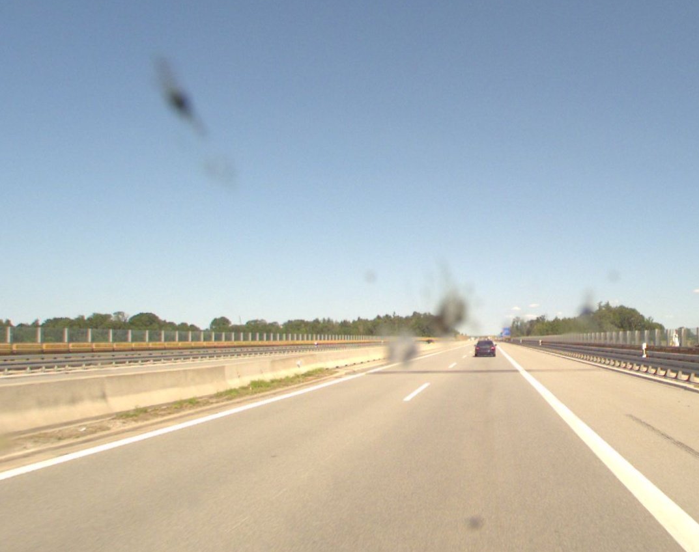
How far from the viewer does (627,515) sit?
4.89 m

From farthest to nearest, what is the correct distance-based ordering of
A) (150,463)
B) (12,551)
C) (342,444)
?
(342,444) → (150,463) → (12,551)

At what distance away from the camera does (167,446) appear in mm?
10025

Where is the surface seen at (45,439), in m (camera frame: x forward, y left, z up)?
(11.05, 4.63, -2.60)

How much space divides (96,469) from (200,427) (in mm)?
3625

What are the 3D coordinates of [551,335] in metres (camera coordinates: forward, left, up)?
(75.04, -25.38, -7.21)

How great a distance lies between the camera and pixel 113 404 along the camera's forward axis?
45.2 feet

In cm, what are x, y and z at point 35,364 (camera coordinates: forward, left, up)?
(3274, 1400, -422)

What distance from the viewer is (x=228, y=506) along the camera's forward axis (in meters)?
6.09

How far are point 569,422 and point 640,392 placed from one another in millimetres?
6319

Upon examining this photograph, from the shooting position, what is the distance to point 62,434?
37.5ft

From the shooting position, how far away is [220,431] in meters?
11.6

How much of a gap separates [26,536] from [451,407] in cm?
953

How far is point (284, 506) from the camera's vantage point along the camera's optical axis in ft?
19.4

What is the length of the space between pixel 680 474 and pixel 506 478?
1.90 meters

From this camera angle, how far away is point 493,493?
19.0 ft

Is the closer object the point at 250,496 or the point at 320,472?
the point at 250,496

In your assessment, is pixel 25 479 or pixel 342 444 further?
pixel 342 444

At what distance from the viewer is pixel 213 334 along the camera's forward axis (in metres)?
54.8

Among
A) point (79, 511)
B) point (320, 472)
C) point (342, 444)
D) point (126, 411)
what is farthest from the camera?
point (126, 411)

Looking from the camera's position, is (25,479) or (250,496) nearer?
(250,496)

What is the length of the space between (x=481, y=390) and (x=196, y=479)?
12.1 meters

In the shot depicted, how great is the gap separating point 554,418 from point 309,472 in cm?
576
